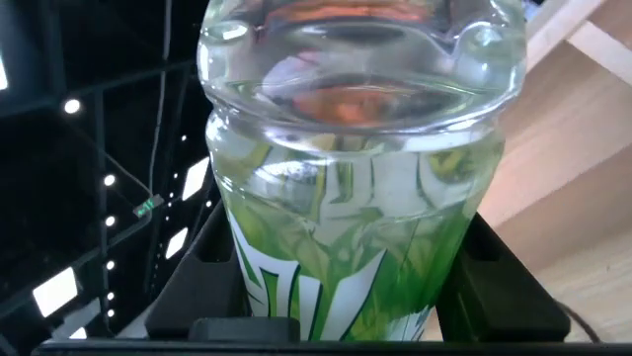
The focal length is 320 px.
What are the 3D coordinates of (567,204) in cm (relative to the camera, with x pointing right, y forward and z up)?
(32.0, 40.4, -3.1)

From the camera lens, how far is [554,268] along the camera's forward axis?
35.5cm

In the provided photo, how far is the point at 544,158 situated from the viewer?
1.393 ft

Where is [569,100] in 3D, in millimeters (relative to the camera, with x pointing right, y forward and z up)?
(299, 375, 93)

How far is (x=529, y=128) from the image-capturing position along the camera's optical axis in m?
0.41

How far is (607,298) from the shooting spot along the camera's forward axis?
28.1cm

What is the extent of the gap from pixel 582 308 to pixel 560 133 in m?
0.21

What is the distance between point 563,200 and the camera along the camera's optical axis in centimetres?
41.6

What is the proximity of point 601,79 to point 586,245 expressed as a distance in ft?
0.60

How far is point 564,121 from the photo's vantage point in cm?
39.0

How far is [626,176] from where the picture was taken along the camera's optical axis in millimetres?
354

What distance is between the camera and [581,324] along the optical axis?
0.944ft

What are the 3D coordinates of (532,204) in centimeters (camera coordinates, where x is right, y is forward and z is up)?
(31.6, 46.4, -3.6)

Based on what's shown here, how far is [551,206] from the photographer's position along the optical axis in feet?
1.41

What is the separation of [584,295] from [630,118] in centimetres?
21.0
